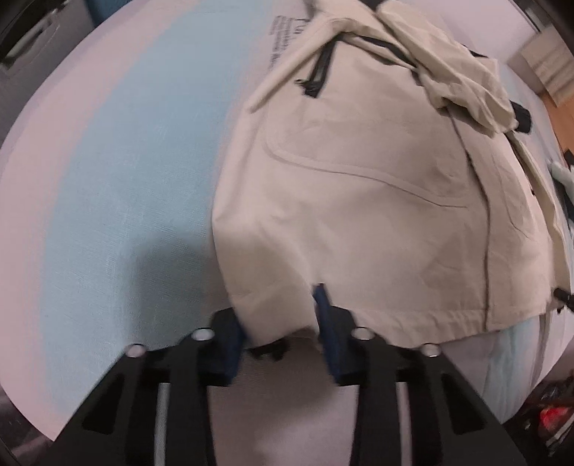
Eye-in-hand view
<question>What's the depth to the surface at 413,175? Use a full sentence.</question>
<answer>From where the picture was taken, the surface at 413,175 is about 0.155 m away.</answer>
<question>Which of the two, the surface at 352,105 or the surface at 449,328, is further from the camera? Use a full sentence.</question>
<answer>Of the two, the surface at 352,105 and the surface at 449,328, the farther is the surface at 352,105.</answer>
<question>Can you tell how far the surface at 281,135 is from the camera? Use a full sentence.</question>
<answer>From where the picture was taken, the surface at 281,135 is about 0.152 m away.</answer>
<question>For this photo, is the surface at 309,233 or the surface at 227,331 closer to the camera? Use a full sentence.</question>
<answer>Depth-wise, of the surface at 309,233 and the surface at 227,331, the nearer is the surface at 227,331.</answer>
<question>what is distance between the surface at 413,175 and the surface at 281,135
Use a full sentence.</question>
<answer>The straight-line distance between the surface at 413,175 and the surface at 281,135 is 0.105 m.</answer>
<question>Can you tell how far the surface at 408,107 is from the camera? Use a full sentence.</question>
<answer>The surface at 408,107 appears at a camera distance of 0.177 m.</answer>
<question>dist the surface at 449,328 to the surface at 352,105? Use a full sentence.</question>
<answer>Measured point to point, the surface at 449,328 and the surface at 352,105 are 0.195 m apart.</answer>
